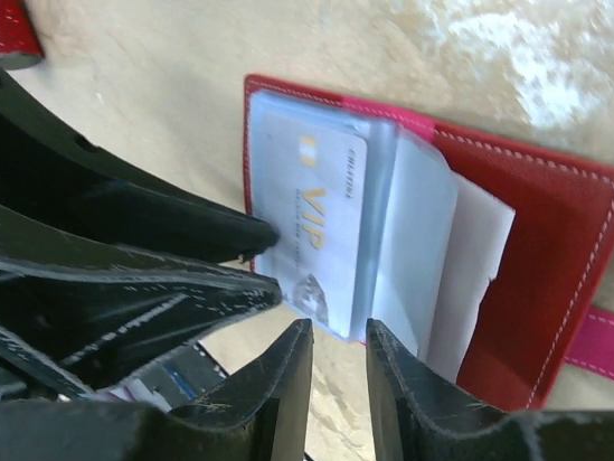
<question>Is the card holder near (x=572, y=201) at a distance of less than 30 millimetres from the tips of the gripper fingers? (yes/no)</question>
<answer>no</answer>
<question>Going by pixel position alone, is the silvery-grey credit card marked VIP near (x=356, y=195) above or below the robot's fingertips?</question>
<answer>above</answer>
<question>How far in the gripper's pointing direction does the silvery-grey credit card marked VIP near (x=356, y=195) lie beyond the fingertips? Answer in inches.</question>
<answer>1.6</answer>
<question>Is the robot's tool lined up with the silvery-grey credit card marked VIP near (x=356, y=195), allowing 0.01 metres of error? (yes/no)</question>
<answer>no</answer>
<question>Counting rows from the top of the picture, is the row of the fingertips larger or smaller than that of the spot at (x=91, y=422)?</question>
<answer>smaller</answer>
